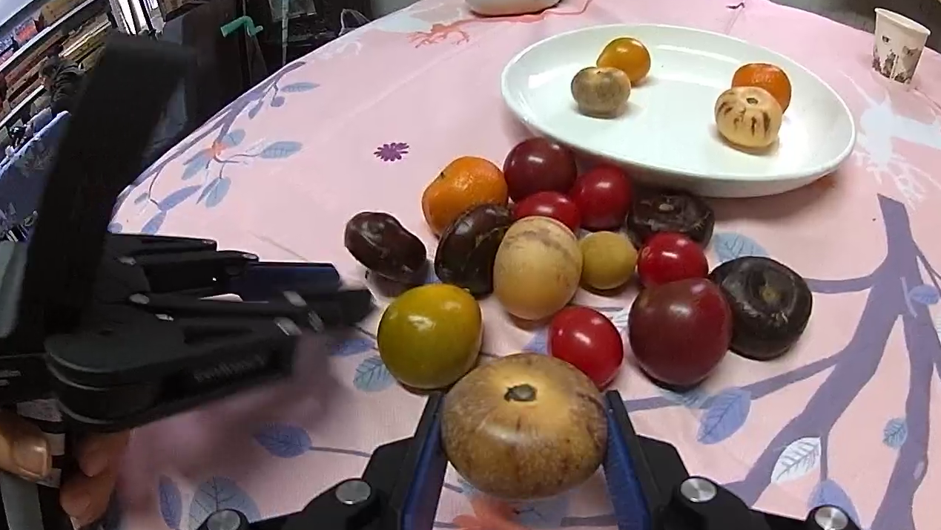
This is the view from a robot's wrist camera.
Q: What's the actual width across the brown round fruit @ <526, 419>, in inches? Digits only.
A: 1.5
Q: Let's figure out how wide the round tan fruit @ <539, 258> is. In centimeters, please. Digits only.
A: 3.4
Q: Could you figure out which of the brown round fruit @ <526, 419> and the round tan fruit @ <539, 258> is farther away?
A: round tan fruit
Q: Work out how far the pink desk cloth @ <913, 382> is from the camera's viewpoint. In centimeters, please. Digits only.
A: 15.1
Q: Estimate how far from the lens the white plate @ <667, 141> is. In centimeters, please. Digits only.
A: 27.7
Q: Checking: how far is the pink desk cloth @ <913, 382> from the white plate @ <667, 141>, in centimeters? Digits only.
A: 20.7
